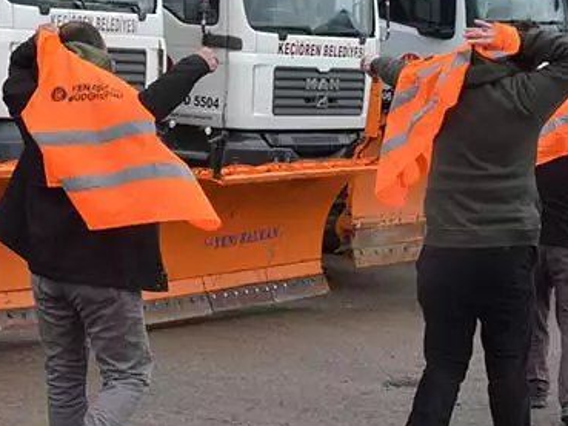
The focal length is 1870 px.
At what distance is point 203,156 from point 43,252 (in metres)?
7.58

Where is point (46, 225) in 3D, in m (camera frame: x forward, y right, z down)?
(6.48, -0.82, 0.04)

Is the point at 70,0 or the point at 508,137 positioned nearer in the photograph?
the point at 508,137

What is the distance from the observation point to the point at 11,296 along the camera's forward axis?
33.2ft

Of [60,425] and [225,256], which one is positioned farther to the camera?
[225,256]

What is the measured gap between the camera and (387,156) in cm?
764

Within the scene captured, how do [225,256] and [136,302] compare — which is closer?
[136,302]

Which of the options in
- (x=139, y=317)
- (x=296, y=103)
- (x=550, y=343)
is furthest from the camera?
(x=296, y=103)

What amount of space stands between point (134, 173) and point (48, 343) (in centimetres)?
68

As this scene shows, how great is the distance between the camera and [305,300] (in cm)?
1311

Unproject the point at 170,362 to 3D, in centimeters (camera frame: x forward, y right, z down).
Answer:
(1024, -62, 82)

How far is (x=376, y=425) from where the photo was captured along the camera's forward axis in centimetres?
887

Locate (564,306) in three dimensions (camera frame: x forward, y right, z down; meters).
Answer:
(9.13, 1.33, 0.45)

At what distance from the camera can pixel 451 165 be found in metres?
7.02

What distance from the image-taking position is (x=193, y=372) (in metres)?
9.96

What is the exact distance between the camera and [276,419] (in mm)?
8890

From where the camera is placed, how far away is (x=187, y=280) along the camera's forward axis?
449 inches

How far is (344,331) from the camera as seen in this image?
38.7 feet

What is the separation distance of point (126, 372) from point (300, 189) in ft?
19.1

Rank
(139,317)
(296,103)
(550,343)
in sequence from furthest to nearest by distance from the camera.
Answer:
(296,103) → (550,343) → (139,317)

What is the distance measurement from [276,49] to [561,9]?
401cm

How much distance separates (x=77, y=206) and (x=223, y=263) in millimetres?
5323

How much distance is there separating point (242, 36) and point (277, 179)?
2.37m
